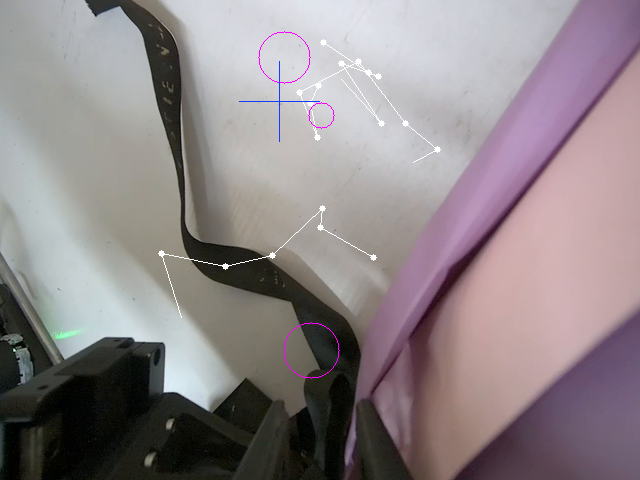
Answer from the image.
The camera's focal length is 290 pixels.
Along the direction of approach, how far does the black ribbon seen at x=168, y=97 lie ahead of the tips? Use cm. 15.5 centimetres
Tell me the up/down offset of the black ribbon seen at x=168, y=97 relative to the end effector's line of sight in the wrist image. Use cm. 8.6 centimetres up
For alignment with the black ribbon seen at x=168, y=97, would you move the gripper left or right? left
